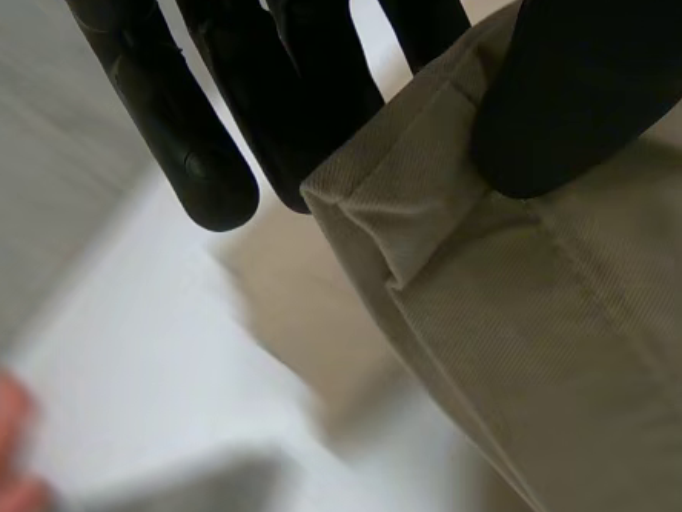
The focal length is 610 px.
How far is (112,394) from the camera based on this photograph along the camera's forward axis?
1.549 feet

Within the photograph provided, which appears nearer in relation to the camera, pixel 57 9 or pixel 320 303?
pixel 320 303

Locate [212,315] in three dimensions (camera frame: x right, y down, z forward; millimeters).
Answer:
(-91, 42, 443)

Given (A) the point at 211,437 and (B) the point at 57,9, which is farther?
(B) the point at 57,9

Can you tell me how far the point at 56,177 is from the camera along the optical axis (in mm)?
698

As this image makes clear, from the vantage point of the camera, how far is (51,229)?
70.4 centimetres

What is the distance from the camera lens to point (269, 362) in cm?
37.0

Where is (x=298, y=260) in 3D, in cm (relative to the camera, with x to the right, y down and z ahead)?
(-2.8, 0.3, 41.4)

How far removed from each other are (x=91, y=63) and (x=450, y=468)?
25.14 inches

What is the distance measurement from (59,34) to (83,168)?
15.1 centimetres

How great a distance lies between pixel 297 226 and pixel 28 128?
40.6 cm

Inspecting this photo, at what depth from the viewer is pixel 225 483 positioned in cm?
33.3

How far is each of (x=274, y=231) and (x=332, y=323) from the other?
12.6cm

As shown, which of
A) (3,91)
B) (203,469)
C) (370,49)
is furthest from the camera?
(3,91)

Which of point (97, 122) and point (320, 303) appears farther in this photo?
point (97, 122)

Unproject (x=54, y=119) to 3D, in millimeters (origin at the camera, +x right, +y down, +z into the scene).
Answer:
(-321, -154, 688)

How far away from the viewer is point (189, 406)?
39.7 centimetres

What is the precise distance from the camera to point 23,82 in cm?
66.5

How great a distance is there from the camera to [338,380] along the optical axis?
32.5cm

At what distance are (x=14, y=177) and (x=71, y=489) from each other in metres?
0.387

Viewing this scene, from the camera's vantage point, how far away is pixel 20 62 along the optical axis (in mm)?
660

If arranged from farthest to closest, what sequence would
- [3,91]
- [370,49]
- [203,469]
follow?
[3,91] → [370,49] → [203,469]

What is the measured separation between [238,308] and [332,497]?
0.173 meters
